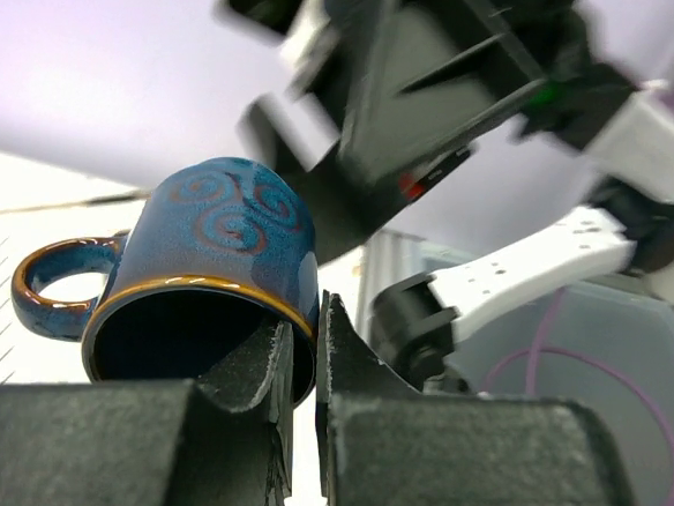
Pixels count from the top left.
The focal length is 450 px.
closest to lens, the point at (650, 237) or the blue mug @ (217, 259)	blue mug @ (217, 259)
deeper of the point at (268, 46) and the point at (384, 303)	point at (268, 46)
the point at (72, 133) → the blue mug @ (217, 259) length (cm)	73.8
